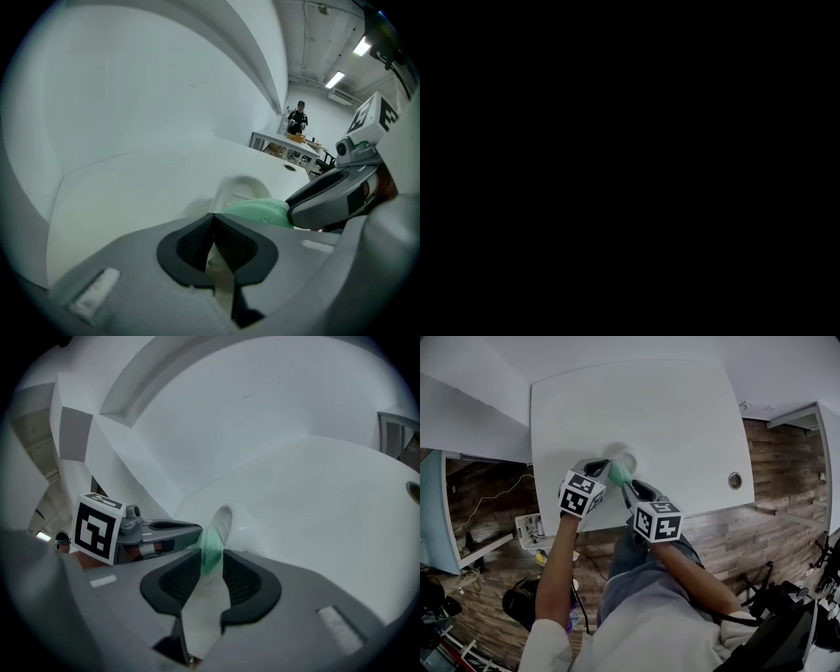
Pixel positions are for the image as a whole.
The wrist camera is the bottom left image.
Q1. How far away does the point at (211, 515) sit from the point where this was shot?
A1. 0.309 metres.

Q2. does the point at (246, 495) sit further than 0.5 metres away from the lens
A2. No.

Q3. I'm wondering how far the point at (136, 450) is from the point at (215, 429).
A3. 0.422 metres.

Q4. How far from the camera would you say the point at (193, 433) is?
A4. 0.424 metres.

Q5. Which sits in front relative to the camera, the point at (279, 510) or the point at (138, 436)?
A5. The point at (279, 510).

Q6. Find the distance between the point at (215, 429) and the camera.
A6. 0.401 metres.

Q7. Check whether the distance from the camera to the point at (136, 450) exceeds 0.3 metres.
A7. Yes.

